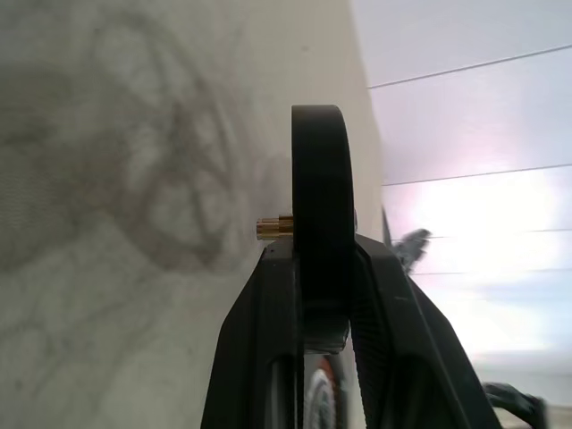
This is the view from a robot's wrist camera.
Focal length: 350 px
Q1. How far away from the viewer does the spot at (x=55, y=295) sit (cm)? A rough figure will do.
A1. 8

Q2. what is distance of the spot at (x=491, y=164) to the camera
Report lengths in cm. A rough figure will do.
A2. 87

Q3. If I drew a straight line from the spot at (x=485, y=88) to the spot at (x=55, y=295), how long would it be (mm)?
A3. 812

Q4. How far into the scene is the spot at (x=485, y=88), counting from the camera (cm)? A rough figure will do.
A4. 70

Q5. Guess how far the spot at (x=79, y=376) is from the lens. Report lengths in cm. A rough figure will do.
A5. 9

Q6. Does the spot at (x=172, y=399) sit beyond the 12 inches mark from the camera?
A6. No.

